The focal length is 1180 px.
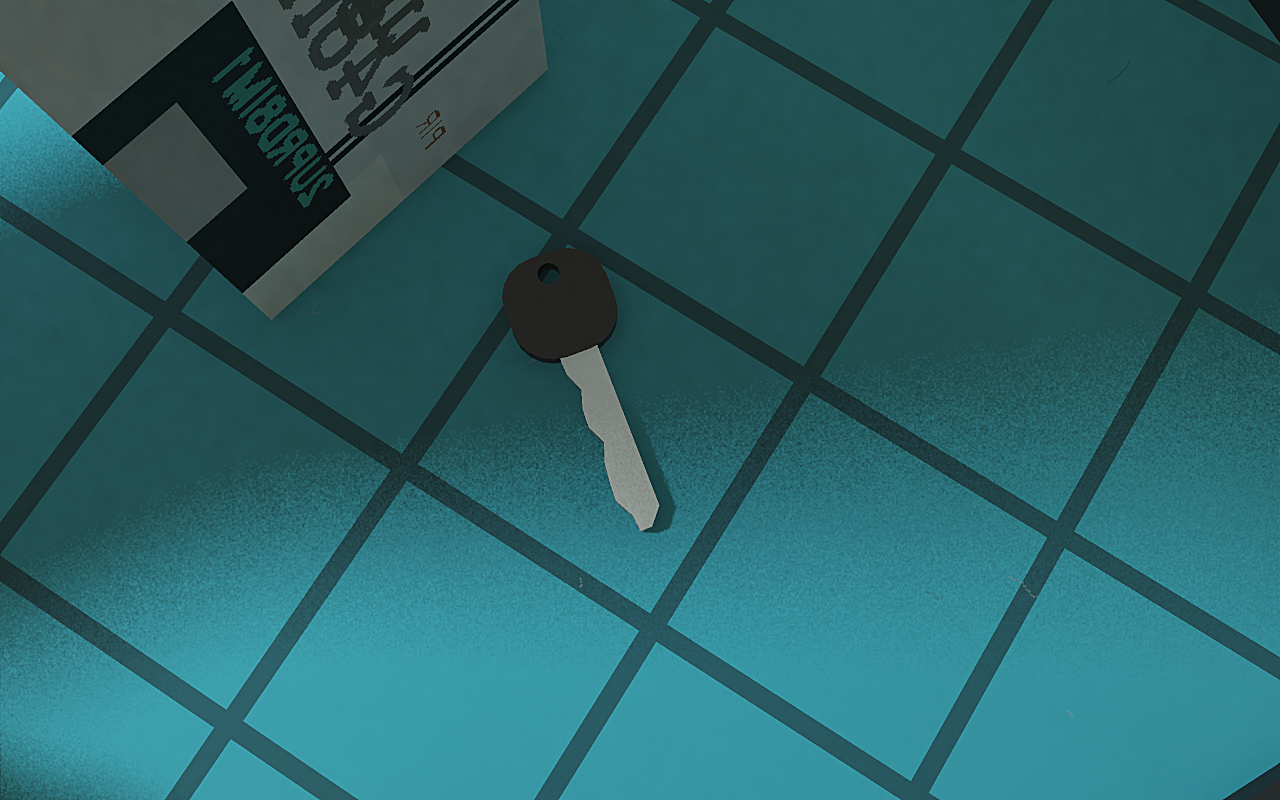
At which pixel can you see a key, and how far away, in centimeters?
(575, 342), 21.0 centimeters

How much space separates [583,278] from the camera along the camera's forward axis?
213 millimetres

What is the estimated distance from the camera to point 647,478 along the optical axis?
0.206 m

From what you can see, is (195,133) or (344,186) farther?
(344,186)

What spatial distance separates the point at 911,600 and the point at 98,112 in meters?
0.146

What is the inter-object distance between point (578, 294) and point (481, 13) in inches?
2.00

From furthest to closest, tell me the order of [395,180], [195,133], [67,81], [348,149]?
1. [395,180]
2. [348,149]
3. [195,133]
4. [67,81]

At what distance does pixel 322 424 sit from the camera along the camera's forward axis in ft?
0.690

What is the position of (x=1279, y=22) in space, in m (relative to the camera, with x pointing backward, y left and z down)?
(-0.127, -0.069, -0.041)

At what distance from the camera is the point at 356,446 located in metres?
0.210

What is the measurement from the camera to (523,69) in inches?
8.49

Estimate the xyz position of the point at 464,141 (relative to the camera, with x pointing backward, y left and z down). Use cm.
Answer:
(-21.9, 3.3, -4.8)

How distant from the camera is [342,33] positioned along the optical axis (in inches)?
6.40

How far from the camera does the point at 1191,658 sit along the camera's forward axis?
204 millimetres

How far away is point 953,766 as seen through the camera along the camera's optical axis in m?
0.200

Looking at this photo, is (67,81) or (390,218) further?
(390,218)

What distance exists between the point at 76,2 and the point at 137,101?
0.78 inches

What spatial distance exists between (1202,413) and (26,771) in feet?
0.700
